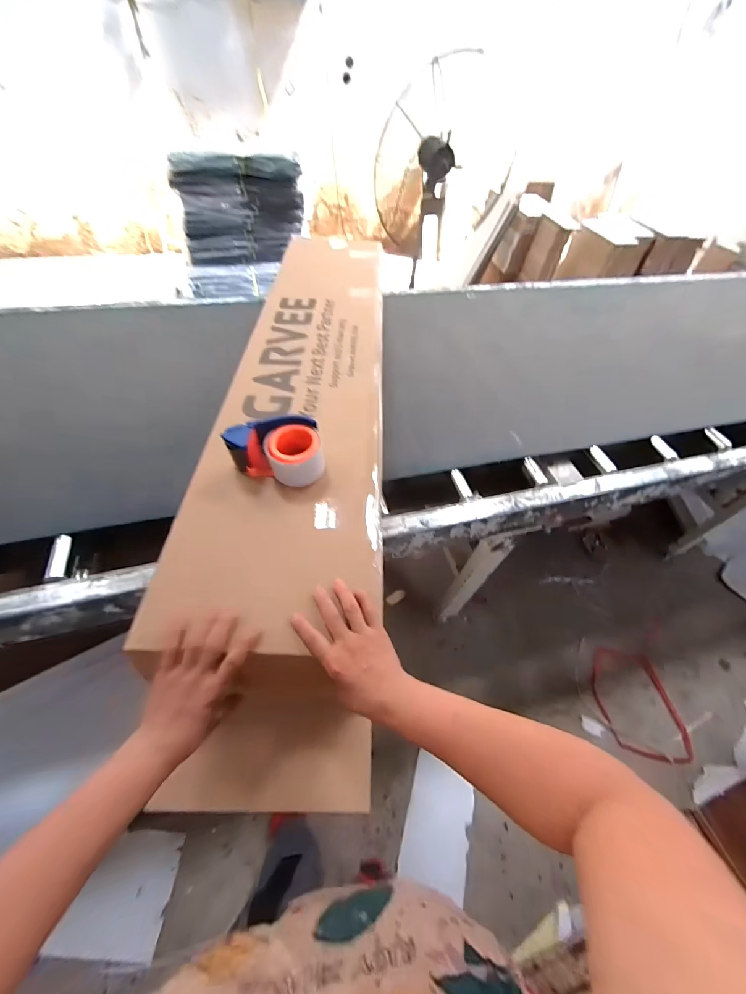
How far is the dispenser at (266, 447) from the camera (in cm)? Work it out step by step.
Edges: (221, 438), (319, 438)
Real size ≈ 15.3 cm
Apparent size = 319 − 221 = 98 px
Focal length ≈ 360 px
Depth = focal length × real size / apparent size = 360 × 15.3 / 98 = 56.2 cm
